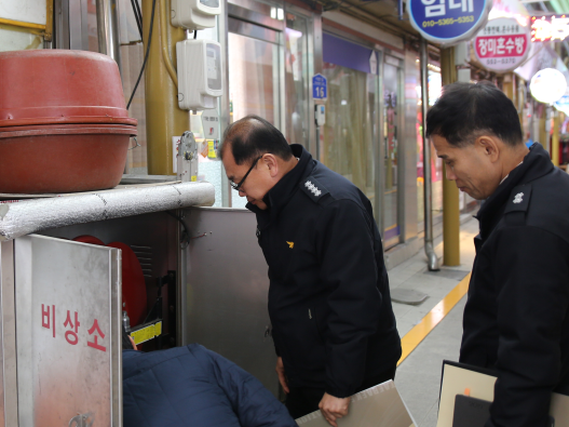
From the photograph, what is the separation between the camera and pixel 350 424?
2.22m

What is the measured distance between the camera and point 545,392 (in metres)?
1.79

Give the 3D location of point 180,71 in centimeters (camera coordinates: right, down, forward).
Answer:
(-56, -76, 342)

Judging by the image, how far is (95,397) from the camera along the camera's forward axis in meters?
1.59

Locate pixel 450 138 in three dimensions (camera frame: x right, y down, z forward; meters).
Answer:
(0.49, -0.22, 2.03)

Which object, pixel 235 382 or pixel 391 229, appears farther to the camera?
pixel 391 229

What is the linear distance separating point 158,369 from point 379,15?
724 cm

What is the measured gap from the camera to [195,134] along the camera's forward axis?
4.32 metres

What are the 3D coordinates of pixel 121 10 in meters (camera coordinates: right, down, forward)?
(-0.98, -1.22, 3.80)

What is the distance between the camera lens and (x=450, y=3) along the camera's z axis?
663 cm

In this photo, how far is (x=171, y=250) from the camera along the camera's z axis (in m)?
2.95

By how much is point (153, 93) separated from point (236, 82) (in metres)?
1.90

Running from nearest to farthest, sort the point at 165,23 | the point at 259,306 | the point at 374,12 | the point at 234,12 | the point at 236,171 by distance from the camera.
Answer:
the point at 236,171
the point at 259,306
the point at 165,23
the point at 234,12
the point at 374,12

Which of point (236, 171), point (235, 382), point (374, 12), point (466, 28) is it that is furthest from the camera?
point (374, 12)

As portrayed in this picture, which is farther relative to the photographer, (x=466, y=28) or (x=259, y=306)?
(x=466, y=28)

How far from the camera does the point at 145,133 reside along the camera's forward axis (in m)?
3.85

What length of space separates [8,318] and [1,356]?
0.11 meters

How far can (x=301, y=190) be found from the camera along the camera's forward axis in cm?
227

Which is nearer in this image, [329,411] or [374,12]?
[329,411]

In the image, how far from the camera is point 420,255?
9525 mm

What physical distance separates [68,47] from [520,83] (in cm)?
1685

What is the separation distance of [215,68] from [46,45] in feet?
2.98

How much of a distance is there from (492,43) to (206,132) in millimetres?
7787
